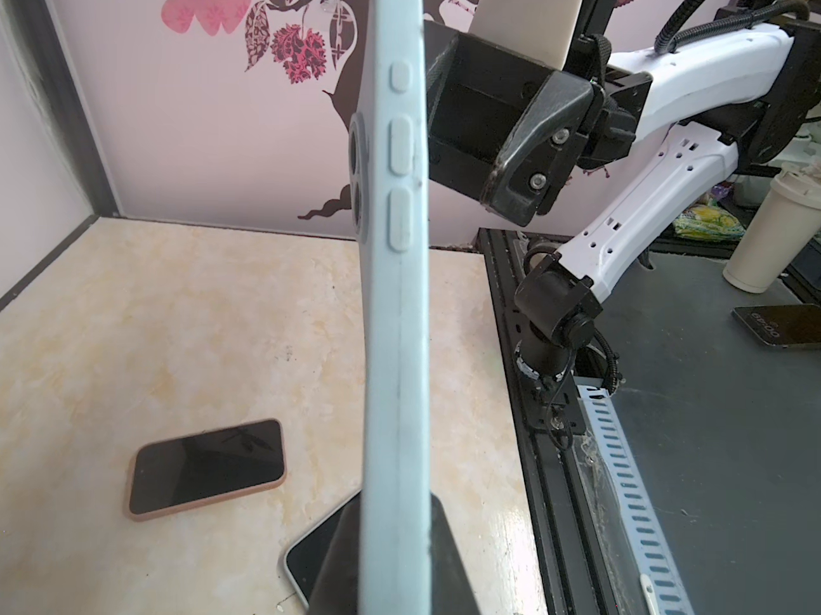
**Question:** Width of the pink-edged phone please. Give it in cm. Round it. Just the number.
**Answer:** 7

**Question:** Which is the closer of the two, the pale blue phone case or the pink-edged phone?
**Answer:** pale blue phone case

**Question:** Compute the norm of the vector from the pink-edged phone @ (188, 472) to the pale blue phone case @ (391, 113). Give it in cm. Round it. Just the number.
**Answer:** 46

